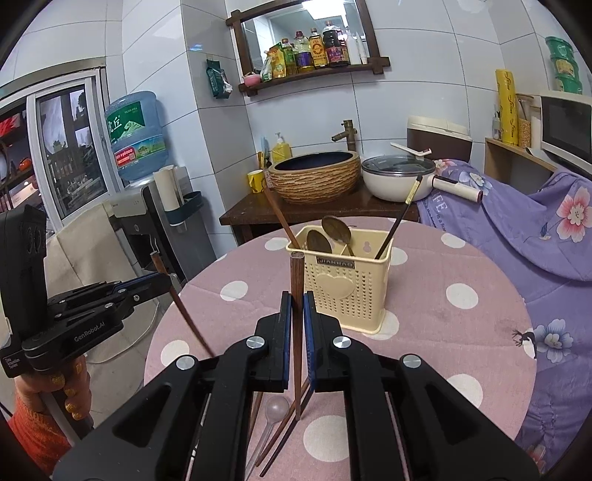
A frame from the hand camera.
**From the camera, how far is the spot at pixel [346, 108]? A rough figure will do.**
Estimated at 97 centimetres.

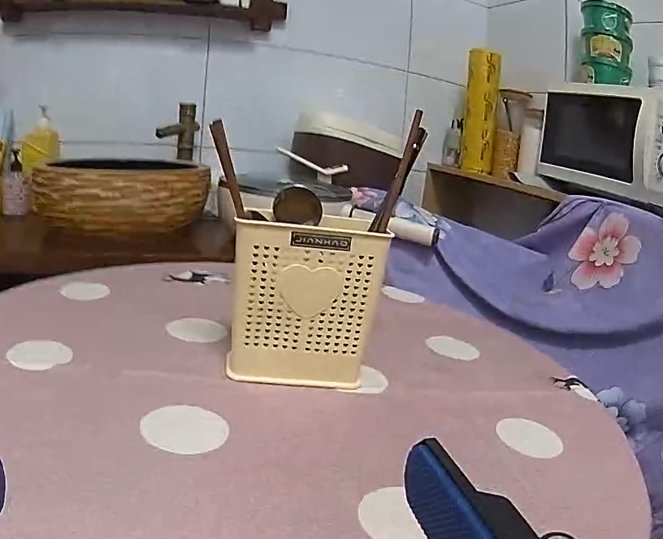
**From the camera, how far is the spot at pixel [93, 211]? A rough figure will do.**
Estimated at 82 centimetres.

